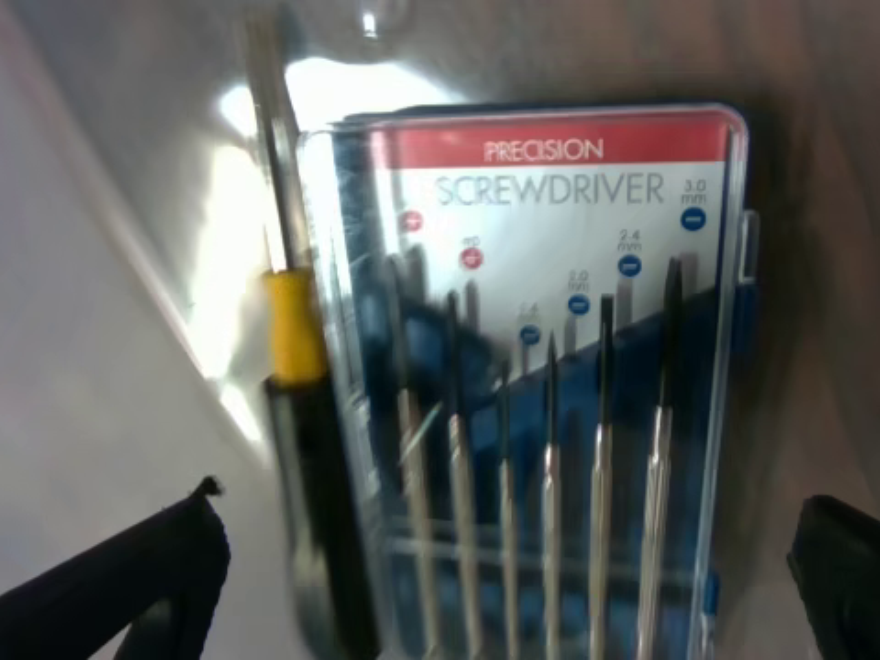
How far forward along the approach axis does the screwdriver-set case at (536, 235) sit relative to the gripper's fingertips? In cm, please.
approx. 3.2 centimetres
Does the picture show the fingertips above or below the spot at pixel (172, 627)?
above
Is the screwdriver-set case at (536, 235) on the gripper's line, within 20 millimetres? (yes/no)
no
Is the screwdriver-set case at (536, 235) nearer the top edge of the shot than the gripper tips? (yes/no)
yes
